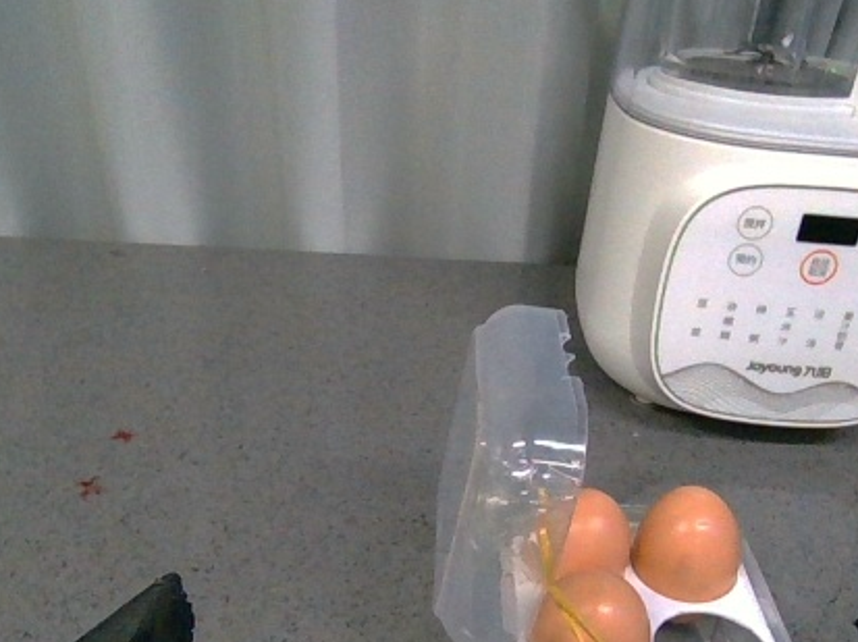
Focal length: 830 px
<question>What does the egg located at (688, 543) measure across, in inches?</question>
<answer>1.6 in</answer>
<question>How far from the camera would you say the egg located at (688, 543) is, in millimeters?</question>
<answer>308 mm</answer>
